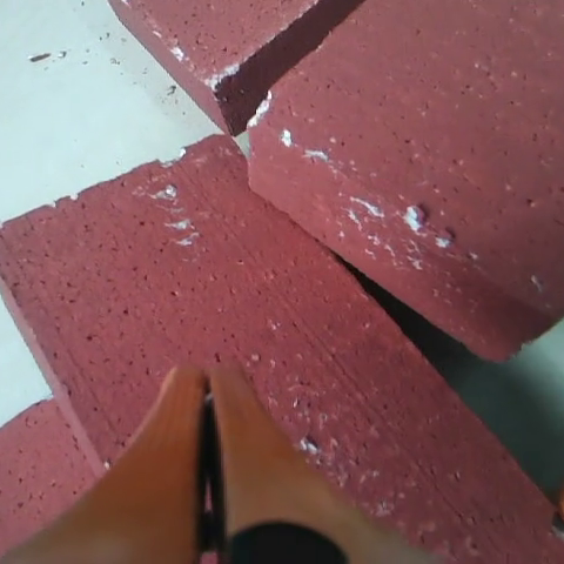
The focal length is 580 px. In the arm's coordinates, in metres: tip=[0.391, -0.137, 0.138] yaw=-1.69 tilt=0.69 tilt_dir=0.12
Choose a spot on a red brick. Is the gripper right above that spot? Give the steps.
Red brick: pixel (116, 302)
Where the gripper would land: (265, 425)
Offset right in the picture ≈ -0.045 m
Offset up in the picture ≈ 0.039 m
Picture right, in the arm's axes = (cos(yaw), sin(yaw)) = (cos(-1.69), sin(-1.69)) = (-0.119, -0.993)
Picture up, in the arm's axes = (-sin(yaw), cos(yaw)) = (0.993, -0.119)
Move = offset right × picture right + offset up × picture up = -0.045 × (-0.119, -0.993) + 0.039 × (0.993, -0.119) = (0.044, 0.040) m
Target = tip + move = (0.391, -0.137) + (0.044, 0.040) = (0.435, -0.097) m
Distance to move = √(0.044² + 0.040²) = 0.059 m
Lined up (within 0.02 m)? 0.059 ≥ 0.02, so no
